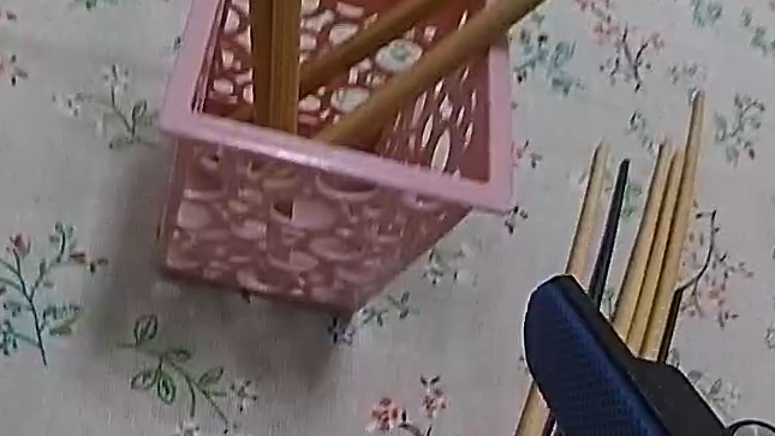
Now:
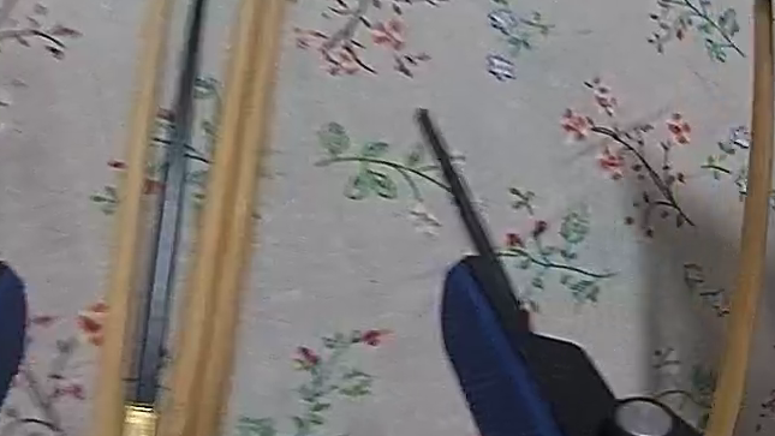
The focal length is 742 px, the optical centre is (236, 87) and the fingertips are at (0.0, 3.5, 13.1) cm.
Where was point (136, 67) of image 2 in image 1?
[564, 262]
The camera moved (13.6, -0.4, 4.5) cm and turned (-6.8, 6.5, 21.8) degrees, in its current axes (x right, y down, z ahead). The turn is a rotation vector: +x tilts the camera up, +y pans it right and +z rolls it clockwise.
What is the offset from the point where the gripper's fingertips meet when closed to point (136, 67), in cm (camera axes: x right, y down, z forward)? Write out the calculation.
Match in image 1: (564, 262)
Lens distortion: too large to triangulate
Estimated depth ≈ 22.8 cm
Right of the camera = (x - centre x) · depth / focal length = (136 - 236) · 22.8 / 742 = -3.1 cm
Down from the camera = (y - centre y) · depth / focal length = (67 - 87) · 22.8 / 742 = -0.6 cm
From the fingertips = (right, down, depth) - fingertips = (-3.1, -0.6, 22.8) - (0.0, 3.5, 13.1) = (-3.1, -4.1, 9.7) cm
Between the fingers? no
